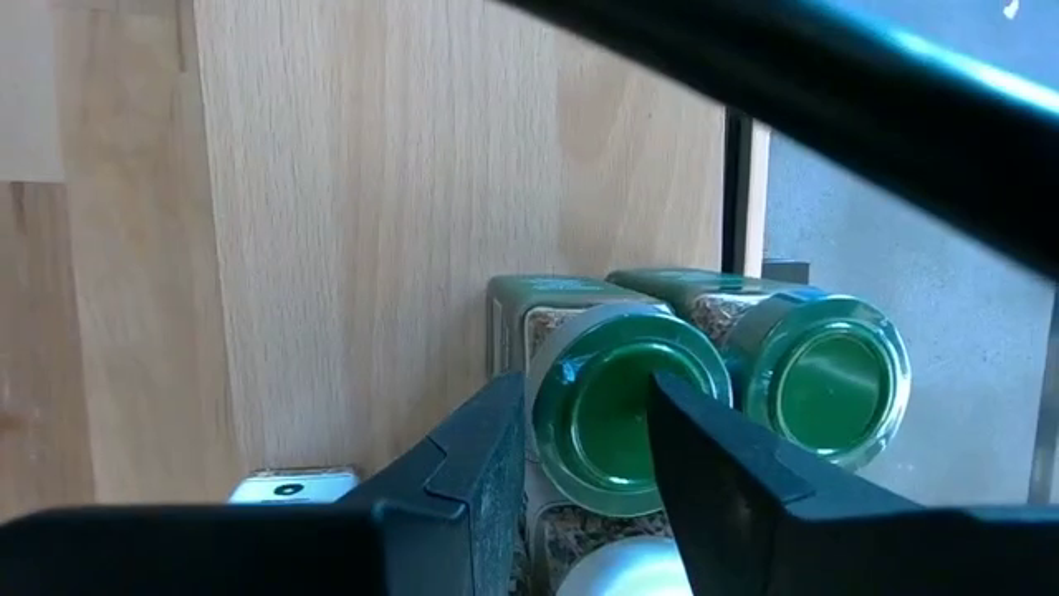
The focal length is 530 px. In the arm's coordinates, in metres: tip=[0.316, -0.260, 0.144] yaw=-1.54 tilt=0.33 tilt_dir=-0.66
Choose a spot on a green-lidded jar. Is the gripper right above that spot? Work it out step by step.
Green-lidded jar: pixel (626, 413)
Going straight down, the gripper lands at: (590, 391)
Offset right in the picture: about 0.007 m
Offset up in the picture: about -0.004 m
Picture right, in the arm's axes = (cos(yaw), sin(yaw)) = (cos(-1.54), sin(-1.54)) = (0.031, -1.000)
Picture up, in the arm's axes = (-sin(yaw), cos(yaw)) = (1.000, 0.031)
Move = offset right * picture right + offset up * picture up = 0.007 * (0.031, -1.000) + (-0.004) * (1.000, 0.031) = (-0.004, -0.007) m
Target = tip + move = (0.316, -0.260) + (-0.004, -0.007) = (0.312, -0.267) m
Distance to move = sqrt((-0.004)^2 + (-0.007)^2) = 0.008 m
Lined up (within 0.02 m)? 0.008 < 0.02, so yes
